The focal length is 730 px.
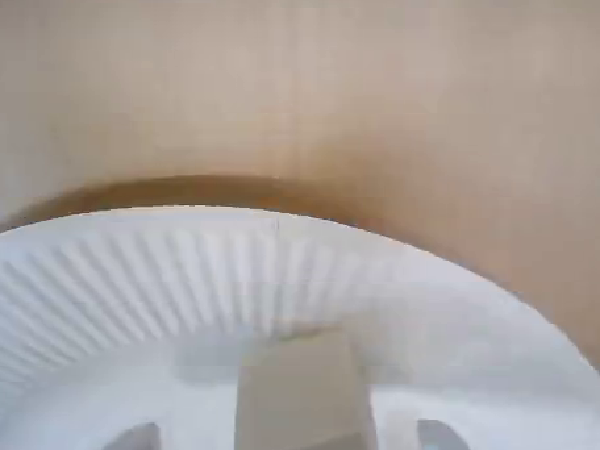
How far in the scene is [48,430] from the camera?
14.8 cm

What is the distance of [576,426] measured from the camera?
14.0 centimetres

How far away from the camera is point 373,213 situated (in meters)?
0.12

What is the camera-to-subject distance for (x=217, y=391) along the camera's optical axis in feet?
0.47

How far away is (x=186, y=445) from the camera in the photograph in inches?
5.91

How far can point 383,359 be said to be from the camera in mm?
133

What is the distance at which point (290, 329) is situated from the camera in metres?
0.13

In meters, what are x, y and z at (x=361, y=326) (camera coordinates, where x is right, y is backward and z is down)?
(0.011, -0.126, 0.018)

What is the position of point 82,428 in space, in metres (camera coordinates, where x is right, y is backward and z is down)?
(-0.050, -0.148, 0.045)

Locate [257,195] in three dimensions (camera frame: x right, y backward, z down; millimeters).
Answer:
(-7, -122, -5)

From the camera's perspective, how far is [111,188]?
12.3cm

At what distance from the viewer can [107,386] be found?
142 millimetres
